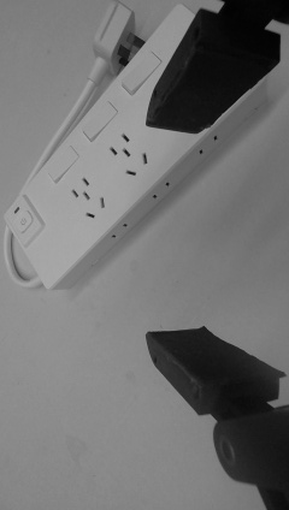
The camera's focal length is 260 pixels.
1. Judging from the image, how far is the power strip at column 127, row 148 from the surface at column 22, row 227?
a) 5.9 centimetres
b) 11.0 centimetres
b)
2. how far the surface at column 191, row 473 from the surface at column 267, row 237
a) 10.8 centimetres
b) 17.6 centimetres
b)
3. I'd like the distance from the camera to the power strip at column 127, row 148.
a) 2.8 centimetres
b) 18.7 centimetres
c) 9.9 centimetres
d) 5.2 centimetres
b)
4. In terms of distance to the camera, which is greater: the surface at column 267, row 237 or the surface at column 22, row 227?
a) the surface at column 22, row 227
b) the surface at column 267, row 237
a)
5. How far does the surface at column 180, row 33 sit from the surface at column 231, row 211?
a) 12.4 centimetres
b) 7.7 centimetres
a)
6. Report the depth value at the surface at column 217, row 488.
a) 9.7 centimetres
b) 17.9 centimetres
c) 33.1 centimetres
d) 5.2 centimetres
b)
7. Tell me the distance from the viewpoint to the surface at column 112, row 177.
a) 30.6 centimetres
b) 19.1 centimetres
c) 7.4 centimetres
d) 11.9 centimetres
b)
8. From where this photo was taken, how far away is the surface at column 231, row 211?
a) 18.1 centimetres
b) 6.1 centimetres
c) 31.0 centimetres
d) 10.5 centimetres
a)
